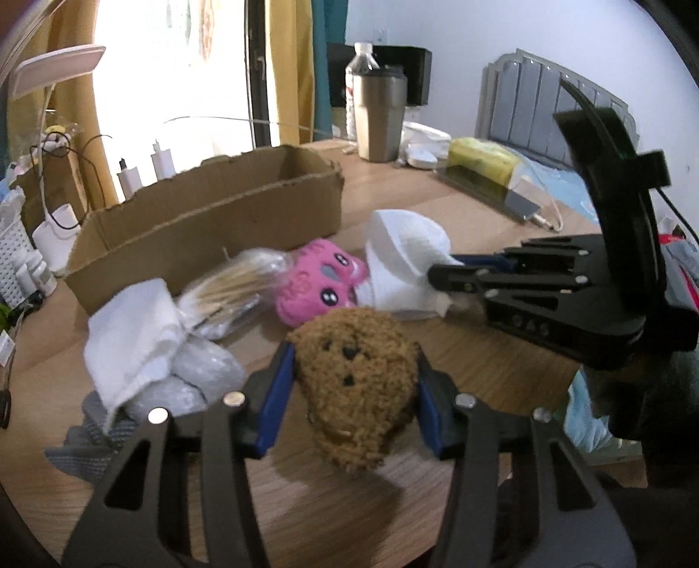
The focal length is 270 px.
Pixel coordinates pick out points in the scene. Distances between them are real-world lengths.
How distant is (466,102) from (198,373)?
2245 millimetres

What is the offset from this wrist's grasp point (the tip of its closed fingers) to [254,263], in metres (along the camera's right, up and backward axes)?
(-0.057, 0.046, -0.028)

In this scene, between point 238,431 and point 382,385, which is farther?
point 382,385

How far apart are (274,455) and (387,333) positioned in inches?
3.55

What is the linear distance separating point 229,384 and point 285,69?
106.2 cm

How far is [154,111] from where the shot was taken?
1.138 m

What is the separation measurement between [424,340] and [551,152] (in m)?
2.294

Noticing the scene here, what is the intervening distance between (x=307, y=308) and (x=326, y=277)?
0.083ft

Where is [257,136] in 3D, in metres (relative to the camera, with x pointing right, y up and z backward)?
(-0.441, 0.712, -1.121)

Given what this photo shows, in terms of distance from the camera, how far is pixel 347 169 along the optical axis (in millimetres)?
397

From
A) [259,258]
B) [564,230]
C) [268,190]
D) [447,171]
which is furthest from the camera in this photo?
[447,171]

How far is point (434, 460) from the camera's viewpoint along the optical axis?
0.114 m

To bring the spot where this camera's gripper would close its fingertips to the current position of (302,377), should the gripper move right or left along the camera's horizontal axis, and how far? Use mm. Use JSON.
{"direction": "left", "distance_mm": 18}

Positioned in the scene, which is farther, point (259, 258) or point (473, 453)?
point (259, 258)

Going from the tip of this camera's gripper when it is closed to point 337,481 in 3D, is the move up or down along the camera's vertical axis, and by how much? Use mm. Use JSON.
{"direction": "down", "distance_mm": 65}

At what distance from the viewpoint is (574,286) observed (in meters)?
0.095

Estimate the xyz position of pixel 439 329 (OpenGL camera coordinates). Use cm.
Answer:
(6.4, -3.3, -17.8)

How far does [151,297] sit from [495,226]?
34.3cm

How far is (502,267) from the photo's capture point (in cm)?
15.7

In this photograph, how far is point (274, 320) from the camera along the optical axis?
7.22 inches

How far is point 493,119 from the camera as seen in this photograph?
1542mm

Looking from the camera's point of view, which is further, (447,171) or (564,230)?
(447,171)

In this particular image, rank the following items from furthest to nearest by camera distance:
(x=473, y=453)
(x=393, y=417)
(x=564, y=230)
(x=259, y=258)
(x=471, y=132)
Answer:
1. (x=471, y=132)
2. (x=564, y=230)
3. (x=259, y=258)
4. (x=393, y=417)
5. (x=473, y=453)

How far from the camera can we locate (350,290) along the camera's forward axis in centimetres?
18.5

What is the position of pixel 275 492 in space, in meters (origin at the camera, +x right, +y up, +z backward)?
(-0.037, -0.106, -0.101)

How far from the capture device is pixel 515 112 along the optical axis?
4.645ft

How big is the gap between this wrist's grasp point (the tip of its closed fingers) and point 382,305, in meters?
0.061
